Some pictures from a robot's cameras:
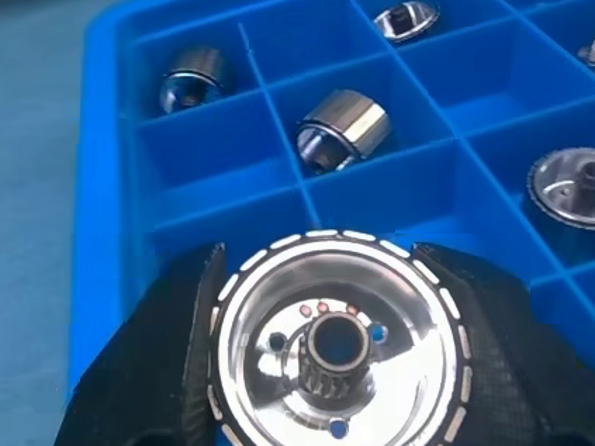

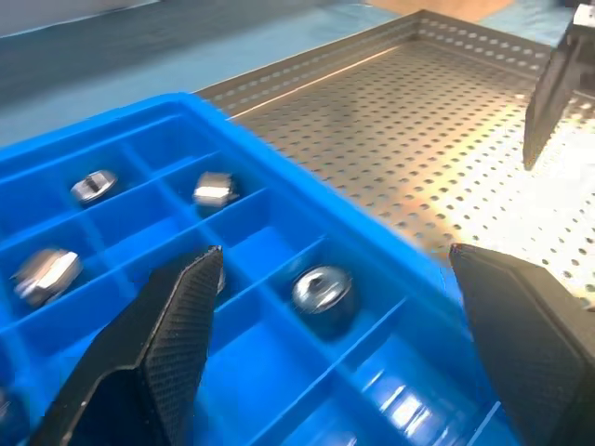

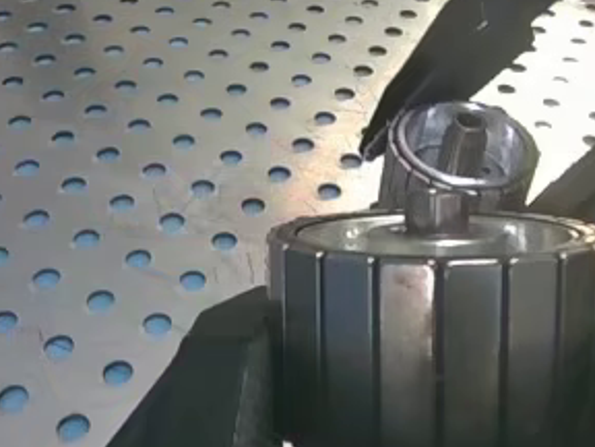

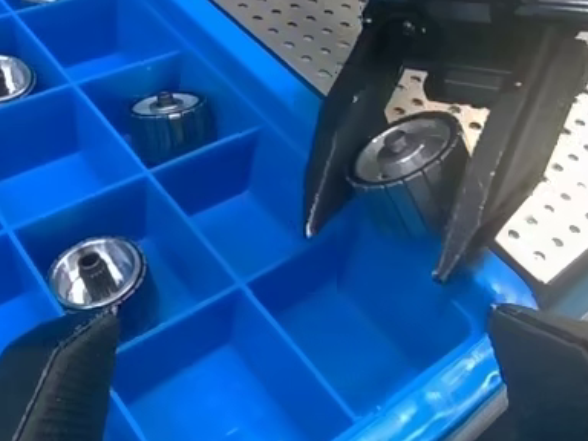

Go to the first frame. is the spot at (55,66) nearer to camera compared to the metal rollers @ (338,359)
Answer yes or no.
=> no
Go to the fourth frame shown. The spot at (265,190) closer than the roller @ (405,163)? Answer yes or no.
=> no
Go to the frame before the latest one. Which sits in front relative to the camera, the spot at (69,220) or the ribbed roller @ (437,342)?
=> the ribbed roller @ (437,342)
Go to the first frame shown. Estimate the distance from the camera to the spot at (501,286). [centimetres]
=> 8.4 centimeters
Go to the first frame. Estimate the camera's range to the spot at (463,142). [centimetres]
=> 17.9 centimeters
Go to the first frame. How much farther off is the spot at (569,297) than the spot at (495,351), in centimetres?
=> 6.7 centimeters
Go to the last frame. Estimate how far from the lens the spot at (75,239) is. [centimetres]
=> 21.1 centimeters
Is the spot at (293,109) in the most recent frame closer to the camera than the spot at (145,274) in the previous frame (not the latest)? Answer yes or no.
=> no
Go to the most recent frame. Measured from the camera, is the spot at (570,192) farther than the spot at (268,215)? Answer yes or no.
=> yes
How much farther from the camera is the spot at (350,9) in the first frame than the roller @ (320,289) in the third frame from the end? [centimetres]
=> 5.4 centimeters
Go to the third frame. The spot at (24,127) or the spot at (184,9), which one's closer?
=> the spot at (24,127)
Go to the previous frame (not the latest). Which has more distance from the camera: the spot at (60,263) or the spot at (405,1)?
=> the spot at (405,1)
